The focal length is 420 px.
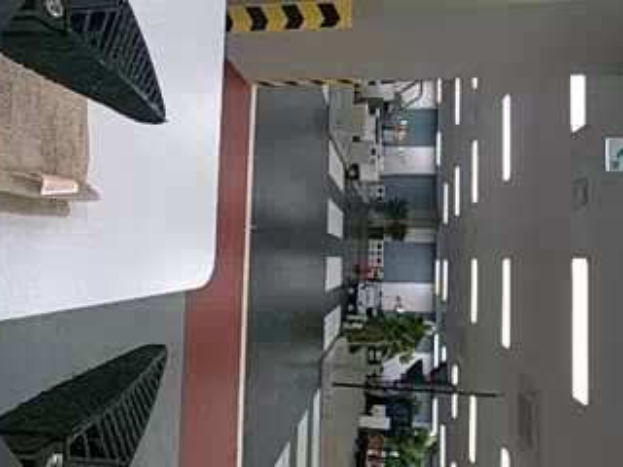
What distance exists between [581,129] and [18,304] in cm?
436.4

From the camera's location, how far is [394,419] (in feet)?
39.991

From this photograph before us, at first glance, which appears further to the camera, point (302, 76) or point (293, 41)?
point (302, 76)

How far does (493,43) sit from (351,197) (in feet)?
25.040

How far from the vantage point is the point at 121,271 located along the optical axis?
0.364m

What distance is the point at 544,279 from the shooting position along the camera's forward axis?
4.484 meters

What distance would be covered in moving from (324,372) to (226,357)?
375.4 centimetres

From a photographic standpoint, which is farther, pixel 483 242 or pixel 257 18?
pixel 483 242

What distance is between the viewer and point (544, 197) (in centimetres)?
453.1

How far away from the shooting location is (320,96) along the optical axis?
19.134 ft

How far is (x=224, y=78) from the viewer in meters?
2.647

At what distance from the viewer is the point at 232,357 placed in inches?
115.97

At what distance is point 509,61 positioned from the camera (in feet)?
7.973

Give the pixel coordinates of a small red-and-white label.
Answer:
(59, 183)

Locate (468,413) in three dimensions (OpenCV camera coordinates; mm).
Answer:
(3121, 3587, 8220)

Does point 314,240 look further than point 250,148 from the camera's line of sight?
Yes

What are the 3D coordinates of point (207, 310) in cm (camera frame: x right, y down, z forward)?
(-61.0, 45.3, 253.0)

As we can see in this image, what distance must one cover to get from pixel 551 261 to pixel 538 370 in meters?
1.293
